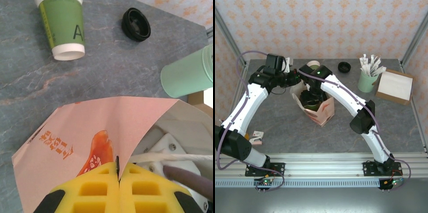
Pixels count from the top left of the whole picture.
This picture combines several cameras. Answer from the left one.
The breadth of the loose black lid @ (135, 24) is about 8.7 cm.
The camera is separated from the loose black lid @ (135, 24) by 48.6 cm.
